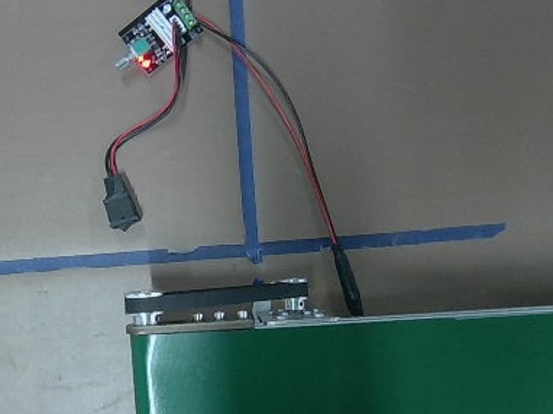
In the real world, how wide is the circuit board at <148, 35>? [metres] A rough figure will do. 0.03 metres
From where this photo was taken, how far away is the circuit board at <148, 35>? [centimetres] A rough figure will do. 47 centimetres
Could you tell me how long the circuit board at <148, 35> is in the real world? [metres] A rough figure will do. 0.05 metres
